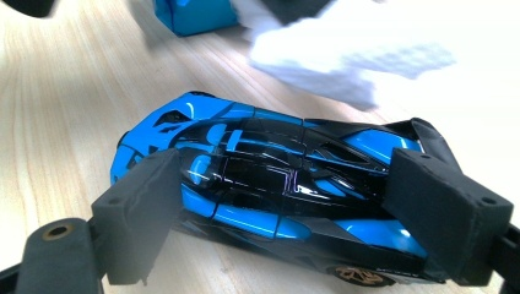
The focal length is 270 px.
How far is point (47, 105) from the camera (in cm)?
17.3
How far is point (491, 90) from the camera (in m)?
0.18
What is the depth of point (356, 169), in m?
0.10
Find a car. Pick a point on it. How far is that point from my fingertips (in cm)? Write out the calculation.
Where the fingertips would meet: at (280, 162), depth ≈ 11.2 cm
Car: at (283, 174), depth ≈ 10.0 cm
Ahead = object depth - fingertip depth = 10.0 - 11.2 = -1.2 cm
Right of the fingertips ≈ 0.0 cm
Down from the fingertips ≈ 0.4 cm
Total distance = sqrt(ahead^2 + right^2 + down^2) = sqrt((-1.2)^2 + 0.0^2 + 0.4^2) = 1.3 cm
